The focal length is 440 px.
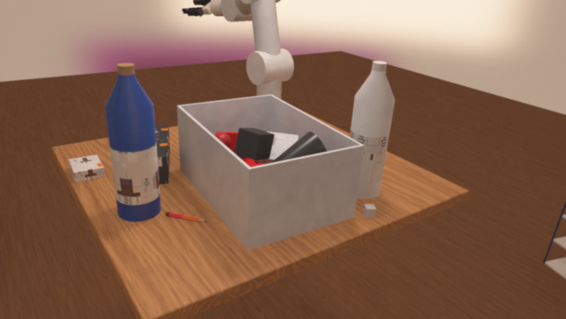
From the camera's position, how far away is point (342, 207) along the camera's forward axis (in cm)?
92.3

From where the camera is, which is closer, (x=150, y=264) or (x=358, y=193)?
(x=150, y=264)

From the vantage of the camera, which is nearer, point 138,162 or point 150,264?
point 150,264

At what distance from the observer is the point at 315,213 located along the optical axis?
2.913ft

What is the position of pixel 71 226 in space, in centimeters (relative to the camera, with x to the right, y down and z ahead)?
(-109.3, 34.4, 226.7)

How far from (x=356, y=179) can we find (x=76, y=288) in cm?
148.4

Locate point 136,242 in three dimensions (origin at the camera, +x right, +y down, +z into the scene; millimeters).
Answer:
(-279, 157, 835)

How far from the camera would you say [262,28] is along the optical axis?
1.329 metres

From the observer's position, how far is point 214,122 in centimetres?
111.4

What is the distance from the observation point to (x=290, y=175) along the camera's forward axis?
81.4cm

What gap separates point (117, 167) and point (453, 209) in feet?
7.365

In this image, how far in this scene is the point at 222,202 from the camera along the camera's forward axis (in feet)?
2.958

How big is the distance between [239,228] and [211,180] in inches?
5.58

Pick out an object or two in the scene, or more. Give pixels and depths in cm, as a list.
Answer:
- cube [254, 143]: 89.3 cm
- box [86, 168]: 104.2 cm
- block [369, 211]: 95.2 cm
- pencil [184, 217]: 90.8 cm

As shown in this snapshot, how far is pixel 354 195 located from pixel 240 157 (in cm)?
29.3

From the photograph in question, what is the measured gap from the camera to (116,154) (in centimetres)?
83.9

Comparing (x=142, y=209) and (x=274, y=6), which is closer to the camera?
(x=142, y=209)

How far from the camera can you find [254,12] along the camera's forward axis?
132.9 cm
